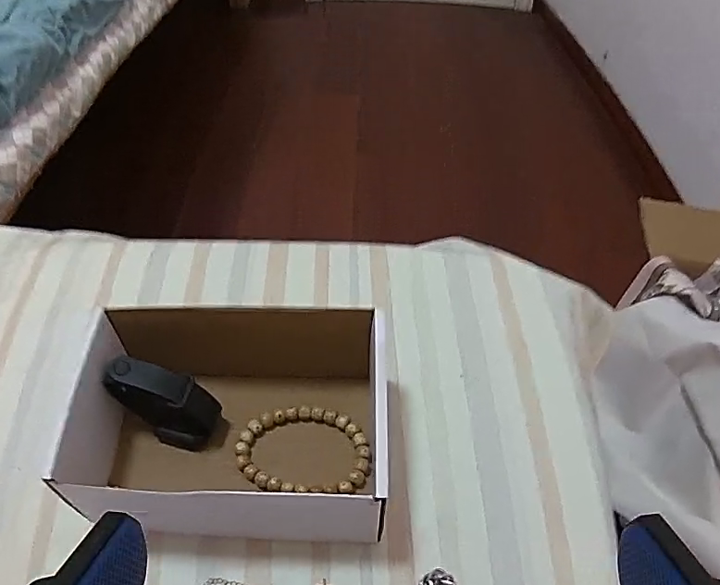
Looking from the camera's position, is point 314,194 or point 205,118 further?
point 205,118

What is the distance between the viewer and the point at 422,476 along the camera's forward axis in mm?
340

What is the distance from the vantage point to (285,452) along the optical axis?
348mm

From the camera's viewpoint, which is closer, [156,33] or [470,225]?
[470,225]

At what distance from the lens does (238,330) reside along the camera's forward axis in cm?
35.1

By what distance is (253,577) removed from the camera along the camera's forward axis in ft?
0.97

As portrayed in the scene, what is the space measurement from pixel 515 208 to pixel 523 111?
0.48 meters

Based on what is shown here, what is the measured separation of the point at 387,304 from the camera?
1.428 feet

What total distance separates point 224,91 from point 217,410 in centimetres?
146.4

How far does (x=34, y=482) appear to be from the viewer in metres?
0.33

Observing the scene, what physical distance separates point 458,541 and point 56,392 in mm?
303

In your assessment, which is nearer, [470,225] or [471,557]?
[471,557]

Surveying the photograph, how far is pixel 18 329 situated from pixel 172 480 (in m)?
0.21

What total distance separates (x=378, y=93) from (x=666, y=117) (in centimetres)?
79.7

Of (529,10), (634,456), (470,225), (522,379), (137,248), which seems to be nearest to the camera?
(522,379)

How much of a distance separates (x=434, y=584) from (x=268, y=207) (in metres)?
1.02

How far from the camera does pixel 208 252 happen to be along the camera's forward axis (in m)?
0.48

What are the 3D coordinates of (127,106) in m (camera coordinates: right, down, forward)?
(-0.701, -0.574, 1.568)

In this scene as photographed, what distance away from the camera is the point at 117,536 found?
3.55 inches

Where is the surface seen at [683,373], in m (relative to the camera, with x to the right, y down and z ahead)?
(0.439, 0.101, 0.681)

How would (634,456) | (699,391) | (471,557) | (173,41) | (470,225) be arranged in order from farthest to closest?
(173,41), (470,225), (634,456), (699,391), (471,557)

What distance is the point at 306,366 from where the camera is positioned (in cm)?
37.7

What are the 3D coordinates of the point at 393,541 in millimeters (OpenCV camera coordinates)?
(19, 145, 311)
